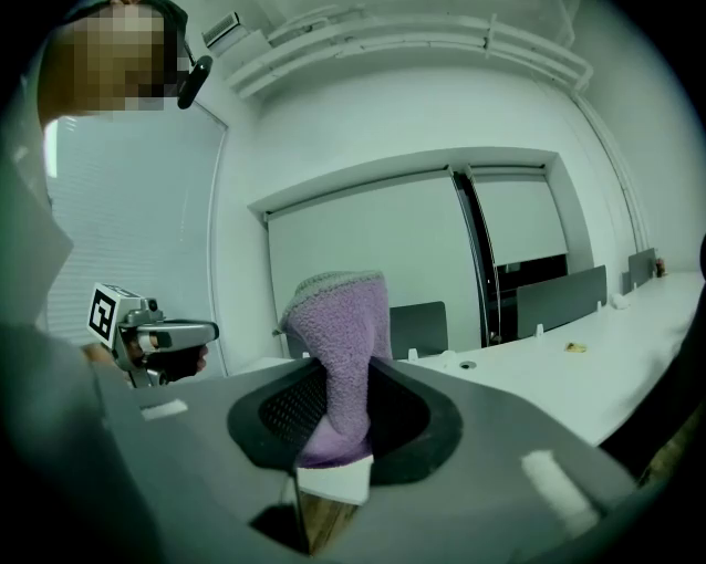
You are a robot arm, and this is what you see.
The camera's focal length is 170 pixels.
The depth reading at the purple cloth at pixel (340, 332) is 0.096 meters.
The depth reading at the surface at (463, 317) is 0.837 meters.
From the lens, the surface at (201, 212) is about 0.710 meters away.
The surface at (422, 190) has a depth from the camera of 0.890 meters.
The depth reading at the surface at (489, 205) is 0.835 meters.
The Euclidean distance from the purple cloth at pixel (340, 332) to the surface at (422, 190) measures 1.069 meters.
